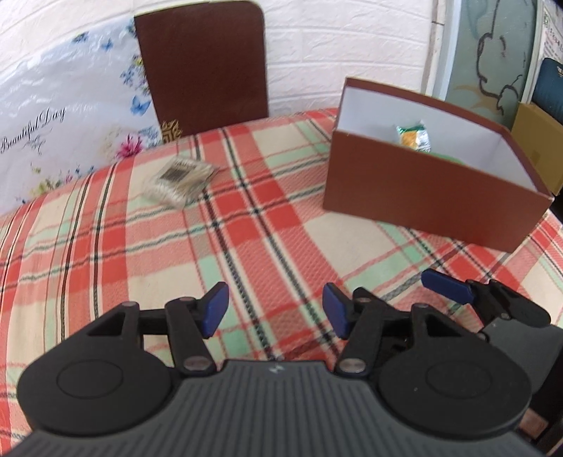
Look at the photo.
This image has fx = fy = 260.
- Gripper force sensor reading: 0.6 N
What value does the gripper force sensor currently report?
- The gripper force sensor reports 0.6 N.
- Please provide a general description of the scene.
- A black gripper is positioned above a table covered with a striped and checked cloth. A brown open box with a pale interior stands on the right, and a small clear packet lies on the cloth towards the left. A white brick wall is visible in the background.
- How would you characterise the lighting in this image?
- Bright and fairly even.
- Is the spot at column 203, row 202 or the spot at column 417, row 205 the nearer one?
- the spot at column 417, row 205
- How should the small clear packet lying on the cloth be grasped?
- Gently, by its sides, without crushing it.
